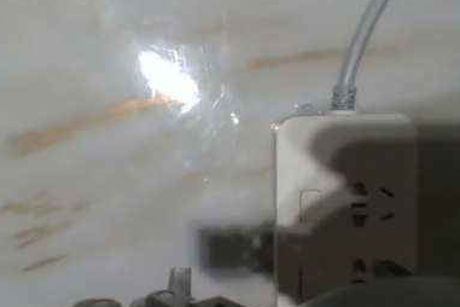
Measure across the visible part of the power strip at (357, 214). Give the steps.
Actual size ≈ 7.4 cm
Edges: (277, 214), (415, 214)
Apparent size = 415 - 277 = 138 px
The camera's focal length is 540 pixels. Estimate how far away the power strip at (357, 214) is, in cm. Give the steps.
Depth = focal length · actual size / apparent size = 540 · 7.4 / 138 = 29.0 cm
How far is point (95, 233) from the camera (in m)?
0.335
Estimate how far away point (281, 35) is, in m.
0.318
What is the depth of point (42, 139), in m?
0.333
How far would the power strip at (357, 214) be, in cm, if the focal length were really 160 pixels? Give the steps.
Depth = focal length · actual size / apparent size = 160 · 7.4 / 138 = 8.6 cm
